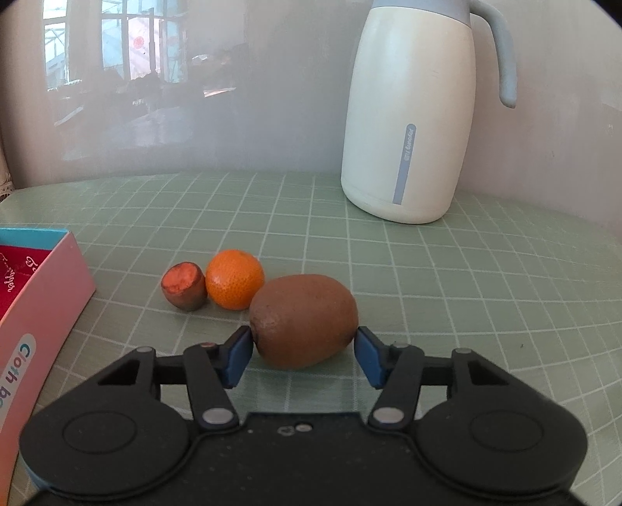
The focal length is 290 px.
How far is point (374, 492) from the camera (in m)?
0.04
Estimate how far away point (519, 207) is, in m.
0.34
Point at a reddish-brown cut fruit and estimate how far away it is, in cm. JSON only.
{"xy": [182, 286], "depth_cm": 17.1}
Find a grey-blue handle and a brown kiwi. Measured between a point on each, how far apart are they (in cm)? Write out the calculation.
Grey-blue handle: at (508, 62), depth ≈ 17.1 cm
Brown kiwi: at (304, 319), depth ≈ 13.7 cm
Offset across the image ≈ 29.2 cm
Depth offset = 17.1 - 13.7 = 3.4 cm
Distance = √(offset across the image² + depth offset²) = √(29.2² + 3.4²) = 29.4 cm
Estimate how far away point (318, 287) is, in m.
0.15
